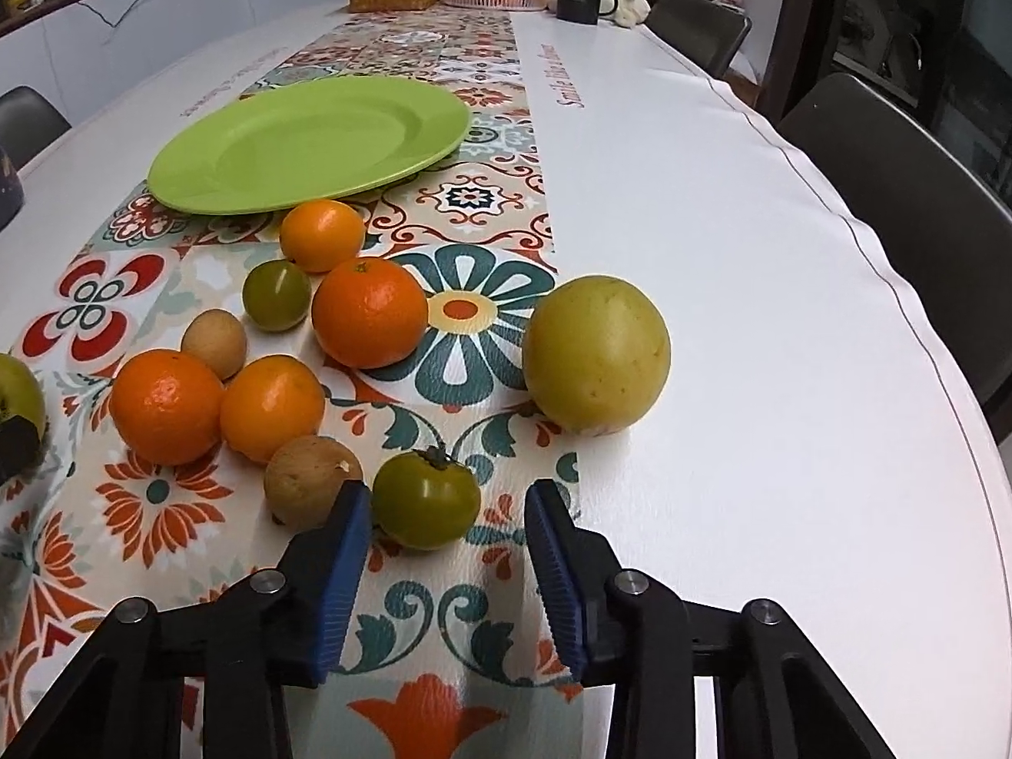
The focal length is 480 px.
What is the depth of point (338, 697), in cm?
10.3
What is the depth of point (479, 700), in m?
0.104
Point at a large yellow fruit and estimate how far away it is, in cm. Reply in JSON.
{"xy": [597, 366], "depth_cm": 12.8}
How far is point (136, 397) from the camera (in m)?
0.123
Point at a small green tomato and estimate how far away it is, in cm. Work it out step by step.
Position in the image: (426, 499)
Opposite edges: (414, 450), (437, 550)
Size in pixels = √((437 − 414)² + (550 − 450)²) = 103 px
Actual size ≈ 2.8 cm
Distance = focal length × actual size / size in pixels = 480 × 2.8 / 103 = 13.0 cm
